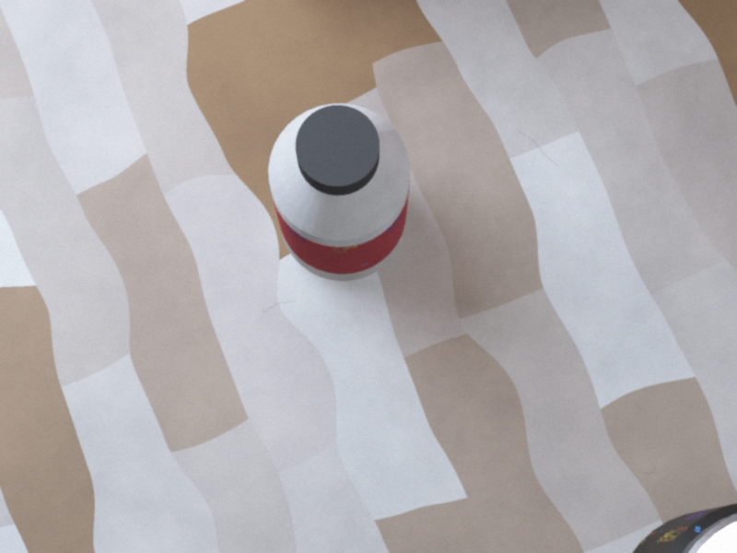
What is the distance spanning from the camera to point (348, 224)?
0.548 m

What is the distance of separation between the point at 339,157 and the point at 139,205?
14.2cm

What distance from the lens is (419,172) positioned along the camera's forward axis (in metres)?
0.639

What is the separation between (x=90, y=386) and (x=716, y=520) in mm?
260

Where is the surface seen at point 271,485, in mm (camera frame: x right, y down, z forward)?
(-40, 86, 612)

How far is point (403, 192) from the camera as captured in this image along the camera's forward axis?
1.822ft

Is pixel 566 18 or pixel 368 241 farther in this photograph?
pixel 566 18

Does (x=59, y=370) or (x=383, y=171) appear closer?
(x=383, y=171)

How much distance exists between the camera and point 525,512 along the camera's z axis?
2.001ft

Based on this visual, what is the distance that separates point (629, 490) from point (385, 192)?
16.9 cm

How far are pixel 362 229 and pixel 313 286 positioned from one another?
3.28 inches

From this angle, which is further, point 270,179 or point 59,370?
point 59,370

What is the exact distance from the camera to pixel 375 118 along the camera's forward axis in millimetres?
558

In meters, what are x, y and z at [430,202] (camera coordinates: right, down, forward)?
(0.027, -0.032, 0.636)

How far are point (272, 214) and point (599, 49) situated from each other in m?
0.160

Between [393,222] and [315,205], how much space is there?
1.50 inches

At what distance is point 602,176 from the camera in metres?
0.638

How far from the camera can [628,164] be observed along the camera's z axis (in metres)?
0.640

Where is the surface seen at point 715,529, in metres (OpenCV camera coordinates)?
(0.119, 0.087, 0.509)

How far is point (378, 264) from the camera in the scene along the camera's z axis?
619 mm

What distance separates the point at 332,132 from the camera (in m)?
0.527

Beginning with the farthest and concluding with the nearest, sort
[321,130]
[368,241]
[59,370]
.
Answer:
[59,370]
[368,241]
[321,130]

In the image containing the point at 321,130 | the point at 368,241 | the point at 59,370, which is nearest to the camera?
the point at 321,130
